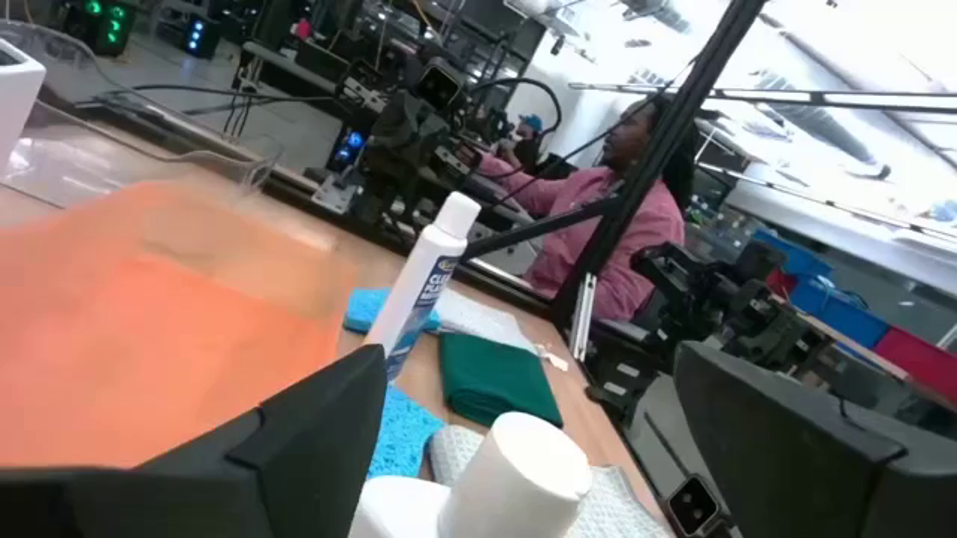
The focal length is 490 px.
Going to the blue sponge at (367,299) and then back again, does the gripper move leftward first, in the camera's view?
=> yes
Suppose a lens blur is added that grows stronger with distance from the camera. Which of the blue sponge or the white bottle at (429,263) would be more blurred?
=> the blue sponge
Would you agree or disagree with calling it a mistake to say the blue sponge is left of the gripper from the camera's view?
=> disagree
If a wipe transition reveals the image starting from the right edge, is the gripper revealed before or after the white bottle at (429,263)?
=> before
